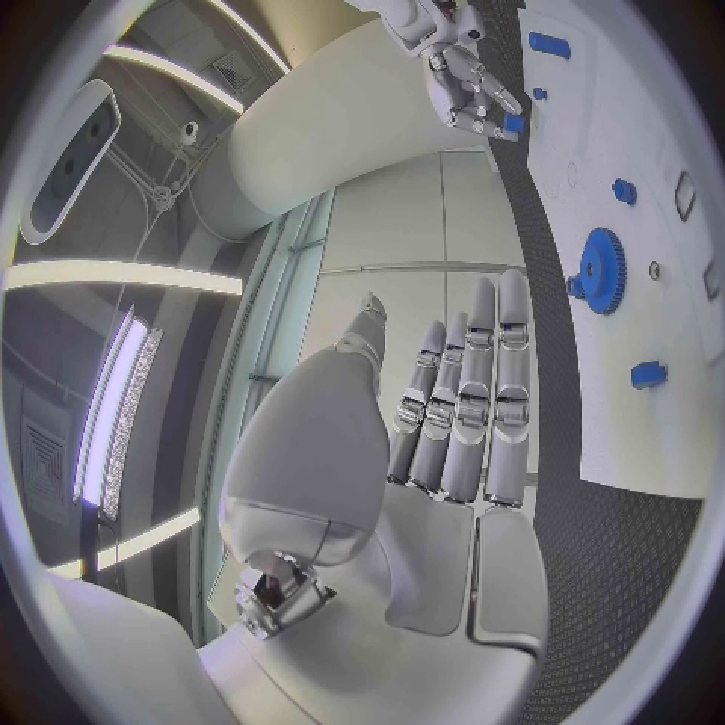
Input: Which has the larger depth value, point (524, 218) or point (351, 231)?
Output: Point (351, 231)
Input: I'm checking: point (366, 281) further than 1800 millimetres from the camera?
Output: No
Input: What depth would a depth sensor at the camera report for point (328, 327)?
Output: 1101 millimetres
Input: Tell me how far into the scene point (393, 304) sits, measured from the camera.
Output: 959 millimetres
